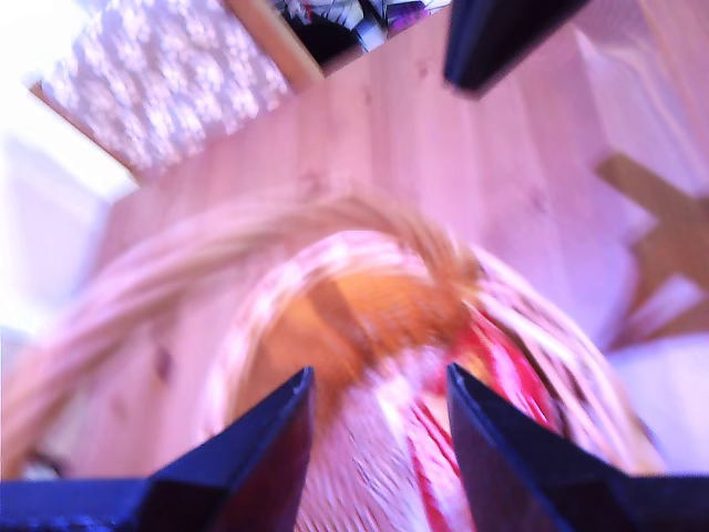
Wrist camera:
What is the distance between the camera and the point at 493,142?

15.0 inches

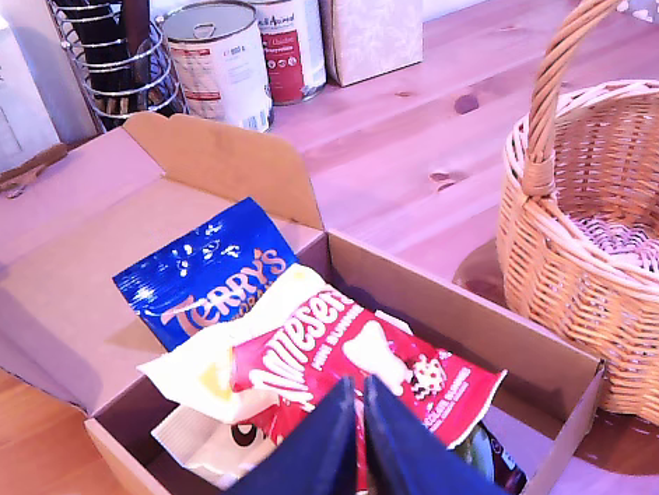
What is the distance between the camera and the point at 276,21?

26.1 inches

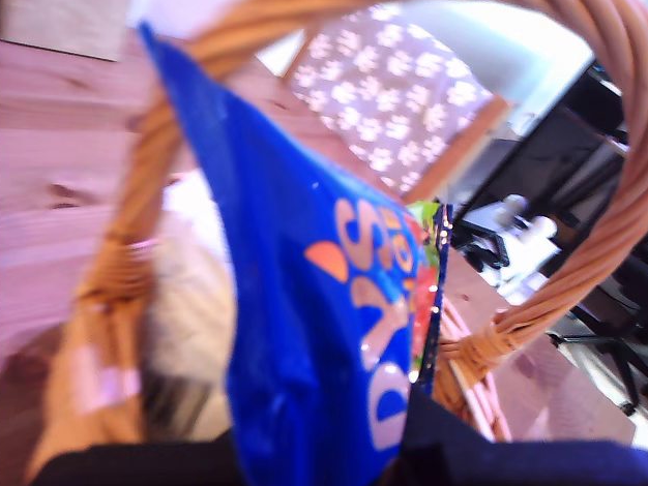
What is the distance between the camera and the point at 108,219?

13.6 inches

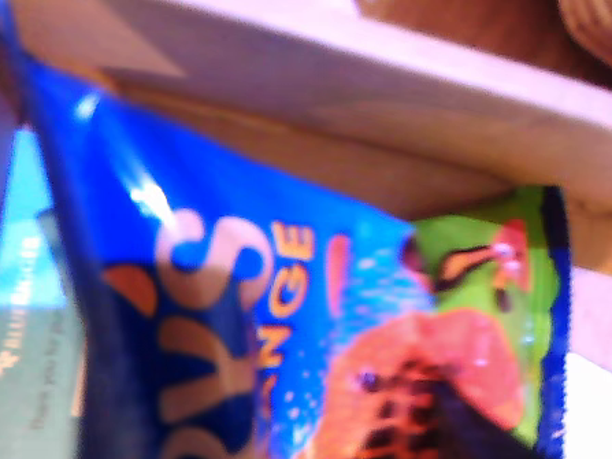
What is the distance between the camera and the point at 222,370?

3.7 inches

